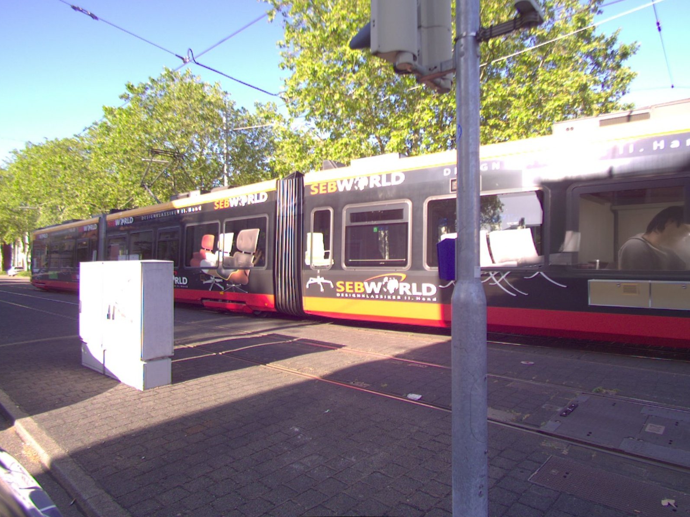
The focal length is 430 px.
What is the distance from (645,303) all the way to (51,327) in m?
11.6

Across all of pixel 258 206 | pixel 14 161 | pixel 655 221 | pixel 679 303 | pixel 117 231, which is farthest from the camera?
pixel 14 161

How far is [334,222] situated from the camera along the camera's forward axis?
889 cm

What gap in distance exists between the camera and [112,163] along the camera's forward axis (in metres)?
28.1

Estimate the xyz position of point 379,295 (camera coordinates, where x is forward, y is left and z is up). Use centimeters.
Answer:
(809, -65, -68)

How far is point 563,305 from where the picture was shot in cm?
632

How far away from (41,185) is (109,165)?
1360cm

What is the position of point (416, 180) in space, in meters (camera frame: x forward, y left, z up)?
(7.75, -1.30, 1.37)

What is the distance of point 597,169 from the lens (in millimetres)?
6103

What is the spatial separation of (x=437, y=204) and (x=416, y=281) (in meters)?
1.36

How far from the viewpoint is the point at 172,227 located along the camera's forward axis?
508 inches

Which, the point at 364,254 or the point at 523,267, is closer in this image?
the point at 523,267

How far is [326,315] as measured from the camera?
29.3ft

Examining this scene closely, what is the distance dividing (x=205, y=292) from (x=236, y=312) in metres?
1.38

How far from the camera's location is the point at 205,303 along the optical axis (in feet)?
39.1

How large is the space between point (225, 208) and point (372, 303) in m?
5.15

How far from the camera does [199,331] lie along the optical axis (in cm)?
908

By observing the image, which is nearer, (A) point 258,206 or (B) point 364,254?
(B) point 364,254

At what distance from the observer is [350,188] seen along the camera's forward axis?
8.55 m

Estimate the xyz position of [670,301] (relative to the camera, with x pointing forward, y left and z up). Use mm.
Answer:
(5521, -4238, -548)

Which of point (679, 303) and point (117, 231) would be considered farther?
point (117, 231)

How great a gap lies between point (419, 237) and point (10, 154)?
72271 mm

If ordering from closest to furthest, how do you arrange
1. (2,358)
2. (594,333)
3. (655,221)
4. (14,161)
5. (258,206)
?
1. (594,333)
2. (2,358)
3. (655,221)
4. (258,206)
5. (14,161)
